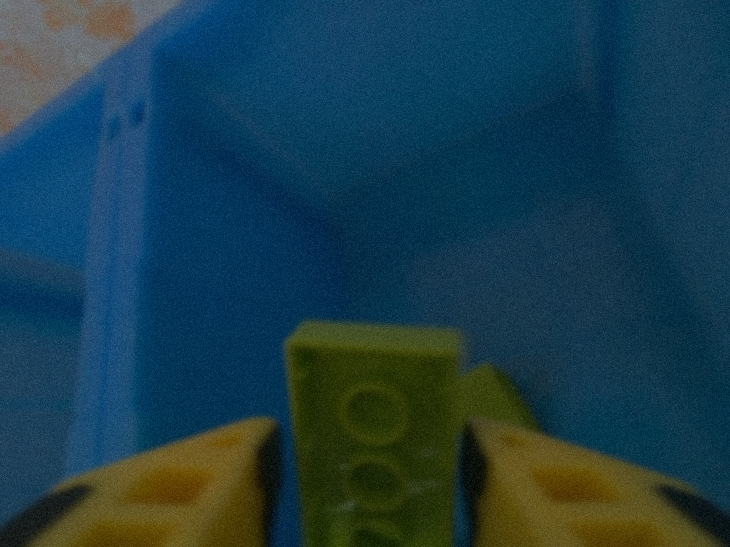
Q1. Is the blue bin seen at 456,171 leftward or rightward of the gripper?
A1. right

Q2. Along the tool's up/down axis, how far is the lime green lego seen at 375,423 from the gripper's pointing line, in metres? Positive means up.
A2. 0.007

